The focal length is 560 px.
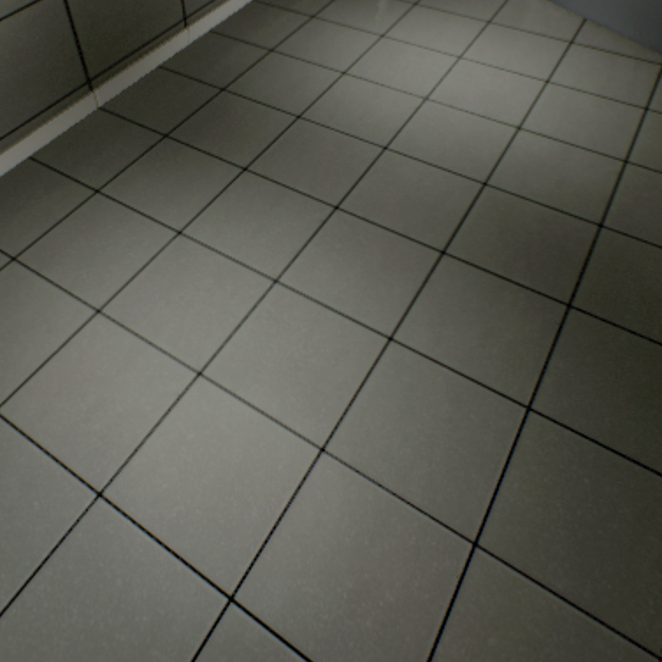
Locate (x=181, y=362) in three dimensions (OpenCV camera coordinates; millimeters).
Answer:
(-547, 108, 2008)

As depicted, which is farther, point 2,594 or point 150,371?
point 150,371

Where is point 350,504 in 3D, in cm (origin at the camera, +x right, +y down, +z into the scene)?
(4, 51, 180)

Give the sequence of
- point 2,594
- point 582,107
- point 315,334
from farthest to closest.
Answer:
point 582,107
point 315,334
point 2,594

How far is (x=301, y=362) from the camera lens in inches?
80.8

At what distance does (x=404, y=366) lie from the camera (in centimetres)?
208

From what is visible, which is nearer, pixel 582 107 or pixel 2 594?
pixel 2 594

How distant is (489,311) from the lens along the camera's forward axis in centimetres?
224

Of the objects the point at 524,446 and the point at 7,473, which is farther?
the point at 524,446

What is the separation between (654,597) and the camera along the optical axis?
5.75 feet

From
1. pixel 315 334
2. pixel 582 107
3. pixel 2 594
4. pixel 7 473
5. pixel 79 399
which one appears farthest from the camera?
pixel 582 107

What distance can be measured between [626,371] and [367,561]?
113 cm

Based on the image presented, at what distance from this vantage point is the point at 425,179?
2642 mm

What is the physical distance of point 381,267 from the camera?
233 cm

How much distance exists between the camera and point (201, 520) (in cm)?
173

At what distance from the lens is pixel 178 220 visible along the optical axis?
2.39 m

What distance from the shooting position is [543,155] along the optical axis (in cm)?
279

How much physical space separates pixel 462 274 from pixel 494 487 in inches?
32.9

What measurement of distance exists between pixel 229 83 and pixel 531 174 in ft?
5.49

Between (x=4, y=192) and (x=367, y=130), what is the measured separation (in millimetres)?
1818

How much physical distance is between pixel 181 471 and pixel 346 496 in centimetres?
52

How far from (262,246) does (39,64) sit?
142 centimetres

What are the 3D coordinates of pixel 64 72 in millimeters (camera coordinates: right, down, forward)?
(-1338, -1293, 2523)
